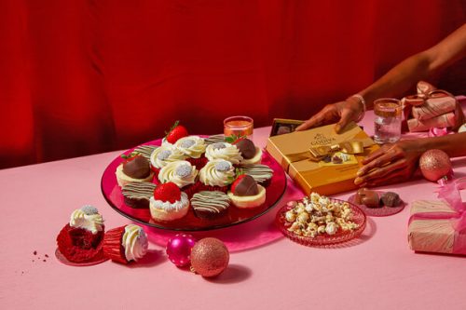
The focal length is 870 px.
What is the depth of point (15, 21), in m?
1.716
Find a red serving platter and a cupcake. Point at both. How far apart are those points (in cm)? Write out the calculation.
Red serving platter: at (190, 217), depth ~ 148.3 cm
Cupcake: at (82, 235), depth ~ 143.0 cm
Offset in the image plane ~ 17.7 cm
Depth offset = 148.3 - 143.0 = 5.3 cm
Total distance = sqrt(offset in the image plane**2 + depth offset**2) = sqrt(17.7**2 + 5.3**2) = 18.5 cm
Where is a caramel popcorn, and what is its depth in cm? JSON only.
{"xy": [319, 216], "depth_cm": 147.0}
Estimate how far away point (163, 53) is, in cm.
183.5
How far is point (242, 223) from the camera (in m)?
1.494
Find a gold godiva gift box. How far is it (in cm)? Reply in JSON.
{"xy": [322, 156], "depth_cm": 165.5}
